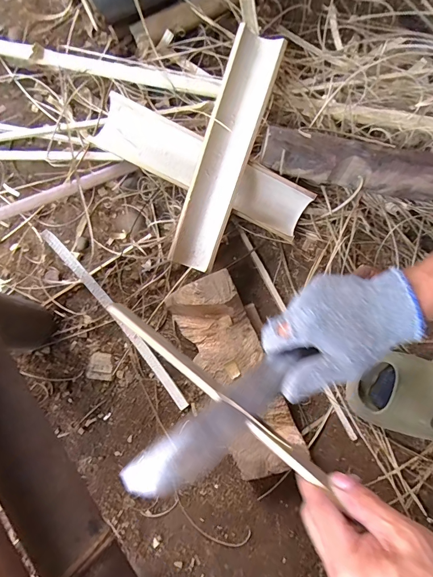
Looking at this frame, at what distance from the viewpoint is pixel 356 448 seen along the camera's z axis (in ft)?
1.653

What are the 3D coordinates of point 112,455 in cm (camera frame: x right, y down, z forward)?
(-15.9, 25.7, 52.1)

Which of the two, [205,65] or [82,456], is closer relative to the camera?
[82,456]

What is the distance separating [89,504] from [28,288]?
361 millimetres

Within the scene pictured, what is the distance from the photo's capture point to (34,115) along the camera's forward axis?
1.963 ft

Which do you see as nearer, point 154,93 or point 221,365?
point 221,365

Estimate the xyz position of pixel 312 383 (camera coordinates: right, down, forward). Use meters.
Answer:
(0.086, 0.085, 0.302)

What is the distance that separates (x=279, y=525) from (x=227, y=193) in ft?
1.607

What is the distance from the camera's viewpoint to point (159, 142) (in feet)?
1.724

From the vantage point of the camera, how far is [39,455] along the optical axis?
32.1cm

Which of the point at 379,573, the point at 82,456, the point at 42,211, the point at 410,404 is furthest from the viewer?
the point at 42,211

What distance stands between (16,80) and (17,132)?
0.351 feet

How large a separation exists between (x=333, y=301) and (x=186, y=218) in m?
0.271

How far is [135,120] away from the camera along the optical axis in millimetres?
516

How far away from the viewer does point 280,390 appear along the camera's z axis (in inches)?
11.78

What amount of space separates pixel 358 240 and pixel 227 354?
11.59 inches

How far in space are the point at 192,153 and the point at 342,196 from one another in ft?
0.842

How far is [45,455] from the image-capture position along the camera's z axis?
323 mm

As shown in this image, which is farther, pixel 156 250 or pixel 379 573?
pixel 156 250

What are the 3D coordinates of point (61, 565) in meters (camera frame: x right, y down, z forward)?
(-0.134, 0.240, 0.293)

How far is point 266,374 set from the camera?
317 mm

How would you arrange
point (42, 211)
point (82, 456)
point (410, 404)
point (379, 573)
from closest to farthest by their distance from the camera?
point (379, 573)
point (410, 404)
point (82, 456)
point (42, 211)

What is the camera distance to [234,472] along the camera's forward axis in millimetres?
511
